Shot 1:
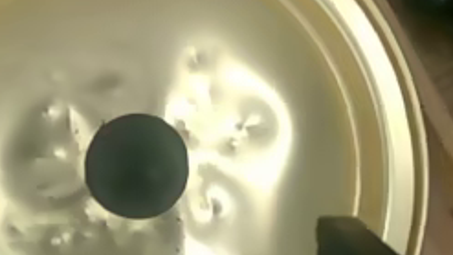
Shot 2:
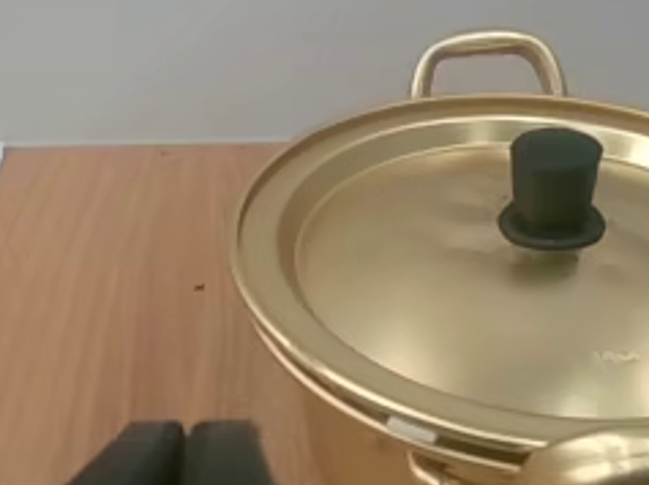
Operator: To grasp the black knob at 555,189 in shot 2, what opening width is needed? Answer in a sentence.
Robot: The width of the black knob at 555,189 in shot 2 is 2 centimeters.
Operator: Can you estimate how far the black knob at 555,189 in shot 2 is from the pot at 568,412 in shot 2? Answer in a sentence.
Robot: distance from the pot at 568,412 in shot 2 to the black knob at 555,189 in shot 2 is roughly 6 centimeters
